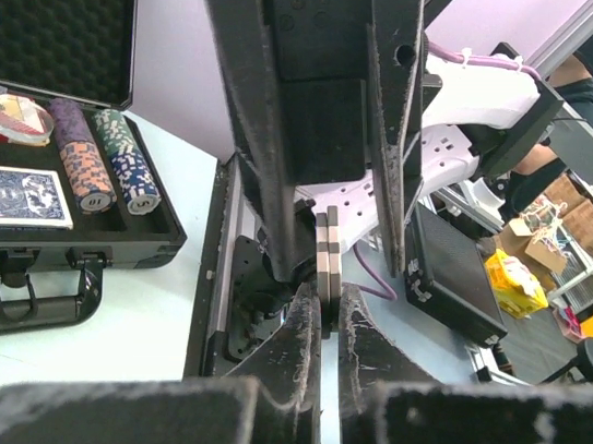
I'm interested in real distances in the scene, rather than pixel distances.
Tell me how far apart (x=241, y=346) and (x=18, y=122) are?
318 millimetres

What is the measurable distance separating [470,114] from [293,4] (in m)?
0.273

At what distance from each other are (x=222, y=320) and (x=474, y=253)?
2.168 feet

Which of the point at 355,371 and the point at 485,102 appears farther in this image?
the point at 485,102

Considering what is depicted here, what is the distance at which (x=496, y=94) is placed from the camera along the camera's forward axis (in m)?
0.420

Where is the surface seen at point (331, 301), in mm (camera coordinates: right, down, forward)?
(9, 21, 124)

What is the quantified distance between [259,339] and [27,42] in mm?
415

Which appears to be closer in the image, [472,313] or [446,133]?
[446,133]

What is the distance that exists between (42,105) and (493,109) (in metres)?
0.475

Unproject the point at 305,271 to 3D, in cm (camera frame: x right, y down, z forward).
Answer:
(1.0, 5.4, 51.4)

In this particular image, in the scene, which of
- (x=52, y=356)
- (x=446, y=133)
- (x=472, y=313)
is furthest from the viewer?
(x=472, y=313)

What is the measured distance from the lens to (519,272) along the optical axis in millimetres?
3356

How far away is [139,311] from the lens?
0.496 m

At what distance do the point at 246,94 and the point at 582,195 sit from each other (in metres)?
4.453

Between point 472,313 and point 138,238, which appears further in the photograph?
point 472,313

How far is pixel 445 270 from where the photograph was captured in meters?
0.849

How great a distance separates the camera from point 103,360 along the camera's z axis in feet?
1.437

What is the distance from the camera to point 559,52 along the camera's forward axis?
31.86 inches

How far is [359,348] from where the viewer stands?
0.291ft

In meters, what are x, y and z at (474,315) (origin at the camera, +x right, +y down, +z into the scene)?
(0.321, 0.169, 0.815)

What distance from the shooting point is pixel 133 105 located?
0.768m

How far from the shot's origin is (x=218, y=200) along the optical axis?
0.708 meters

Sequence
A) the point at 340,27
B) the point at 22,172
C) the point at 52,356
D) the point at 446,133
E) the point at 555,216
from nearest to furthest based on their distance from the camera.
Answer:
the point at 340,27 → the point at 52,356 → the point at 22,172 → the point at 446,133 → the point at 555,216
